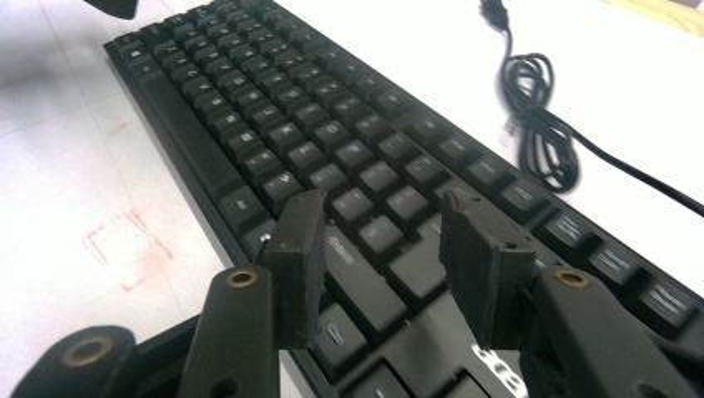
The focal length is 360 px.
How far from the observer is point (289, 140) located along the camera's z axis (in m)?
0.182

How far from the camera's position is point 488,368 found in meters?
0.119

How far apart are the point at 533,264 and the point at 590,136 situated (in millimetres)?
178

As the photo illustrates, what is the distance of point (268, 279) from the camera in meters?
0.069

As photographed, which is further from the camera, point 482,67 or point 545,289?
point 482,67

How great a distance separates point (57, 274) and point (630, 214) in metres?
0.272

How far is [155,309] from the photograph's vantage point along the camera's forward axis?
15.2 centimetres

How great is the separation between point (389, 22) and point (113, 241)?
9.82 inches

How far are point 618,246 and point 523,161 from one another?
67 millimetres

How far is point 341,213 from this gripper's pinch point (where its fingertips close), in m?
0.044

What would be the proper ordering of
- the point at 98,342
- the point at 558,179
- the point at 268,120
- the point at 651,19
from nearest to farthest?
the point at 98,342, the point at 558,179, the point at 268,120, the point at 651,19

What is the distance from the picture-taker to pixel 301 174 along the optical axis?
0.556 feet

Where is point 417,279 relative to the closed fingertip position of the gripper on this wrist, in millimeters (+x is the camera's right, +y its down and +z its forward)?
(16, 24, 22)

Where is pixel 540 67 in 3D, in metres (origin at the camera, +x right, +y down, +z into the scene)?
(0.124, -0.086, 0.235)

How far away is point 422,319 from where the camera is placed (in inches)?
5.08

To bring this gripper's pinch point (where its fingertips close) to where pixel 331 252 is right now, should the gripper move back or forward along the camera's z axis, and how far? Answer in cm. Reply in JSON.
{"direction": "forward", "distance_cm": 3.1}

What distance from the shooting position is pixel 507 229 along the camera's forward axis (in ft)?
0.255

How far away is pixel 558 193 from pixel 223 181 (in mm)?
159

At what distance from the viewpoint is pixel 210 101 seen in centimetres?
20.5

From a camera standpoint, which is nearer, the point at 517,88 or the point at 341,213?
the point at 341,213

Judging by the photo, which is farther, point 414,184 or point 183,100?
point 183,100

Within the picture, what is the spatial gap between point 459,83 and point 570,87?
0.073 meters

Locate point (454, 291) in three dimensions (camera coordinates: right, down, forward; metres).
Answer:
(0.026, 0.024, 0.093)

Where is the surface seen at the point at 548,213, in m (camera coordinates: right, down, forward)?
(0.083, 0.006, 0.151)

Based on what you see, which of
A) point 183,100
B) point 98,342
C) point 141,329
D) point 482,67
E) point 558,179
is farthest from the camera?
point 482,67

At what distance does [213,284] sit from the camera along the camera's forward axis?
0.223ft

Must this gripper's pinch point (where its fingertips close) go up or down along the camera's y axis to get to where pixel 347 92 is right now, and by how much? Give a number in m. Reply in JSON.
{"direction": "up", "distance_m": 0.067}
